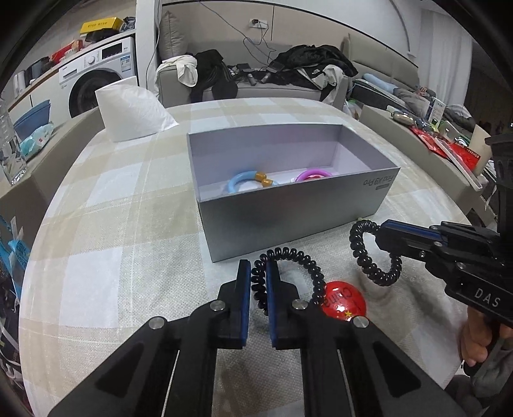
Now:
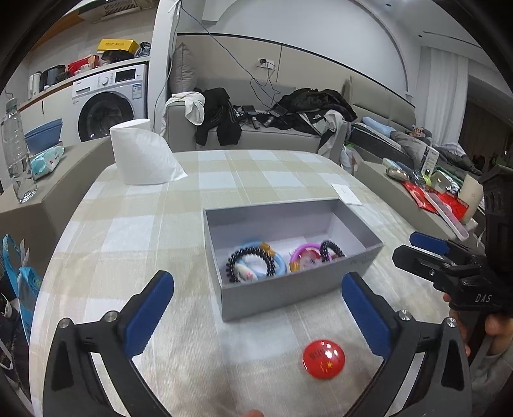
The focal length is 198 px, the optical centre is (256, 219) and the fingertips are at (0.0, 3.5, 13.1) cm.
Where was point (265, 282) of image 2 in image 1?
[258, 192]
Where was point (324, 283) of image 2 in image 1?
[334, 208]
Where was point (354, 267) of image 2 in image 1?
[368, 191]
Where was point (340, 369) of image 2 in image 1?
[364, 312]
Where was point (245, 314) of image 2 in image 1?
[238, 253]
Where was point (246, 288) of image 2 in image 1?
[233, 201]
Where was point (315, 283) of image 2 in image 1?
[324, 205]
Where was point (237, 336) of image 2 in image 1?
[228, 277]
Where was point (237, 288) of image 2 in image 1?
[220, 200]
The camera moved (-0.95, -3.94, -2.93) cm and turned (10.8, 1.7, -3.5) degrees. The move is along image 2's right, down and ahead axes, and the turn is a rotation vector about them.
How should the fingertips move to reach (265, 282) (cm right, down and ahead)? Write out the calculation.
Same point in image 1: (258, 192)
Lens distortion: small
Without the rotation = (258, 192) rotated by (-10.8, -1.7, 3.5) degrees = (253, 229)
Disparity in y = 229 - 282 = -53 px
Pixels from centre = 229 - 219 = 10 px
Depth = (focal length * move down - pixels from centre * move ahead) / disparity = (198 * (-3.94) - 10 * (-2.93)) / (-53) = (-780.12 - (-29.3)) / (-53) = -750.82 / (-53) = 14.2 cm
Right of the camera: about 0.7 cm
Down from the camera: about 4.7 cm
Offset = (right, down, depth) - fingertips = (0.7, 4.7, 14.2) - (0.0, 3.5, 13.1) = (0.7, 1.2, 1.1) cm
Between the fingers? maybe
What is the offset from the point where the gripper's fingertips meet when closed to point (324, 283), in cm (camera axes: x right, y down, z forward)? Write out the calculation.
Same point in image 1: (334, 208)
Lens distortion: too large to triangulate
Depth by eye: about 18.3 cm
Right of the camera: about 6.8 cm
Down from the camera: about 6.4 cm
Offset = (right, down, depth) - fingertips = (6.8, 6.4, 18.3) - (0.0, 3.5, 13.1) = (6.8, 2.9, 5.2) cm
Between the fingers? no
